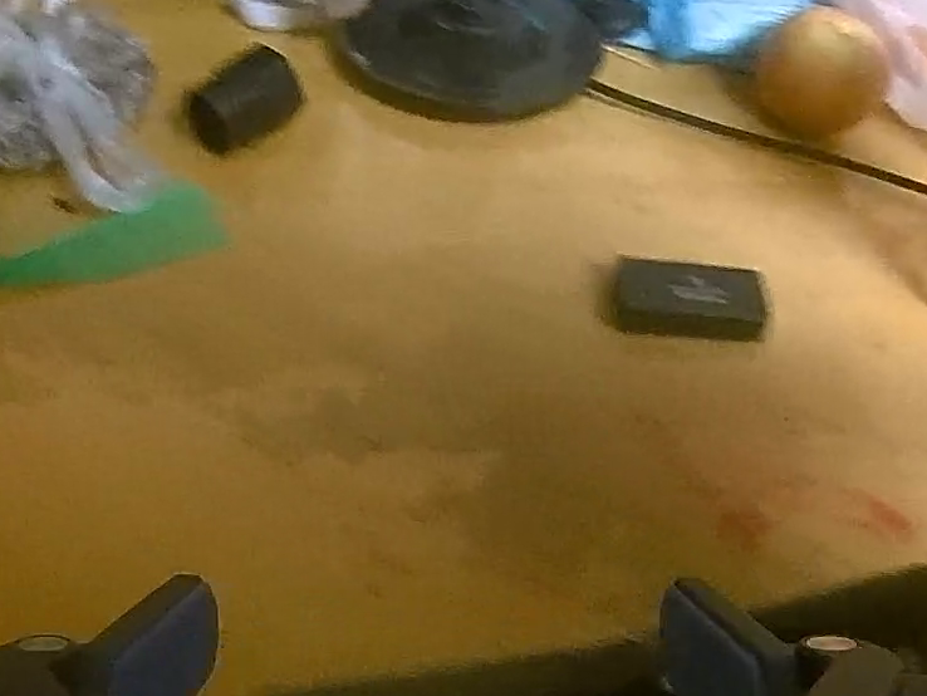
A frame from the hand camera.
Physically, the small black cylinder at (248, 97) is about 56mm in length.
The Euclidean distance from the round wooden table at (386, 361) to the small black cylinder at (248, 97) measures 147mm.
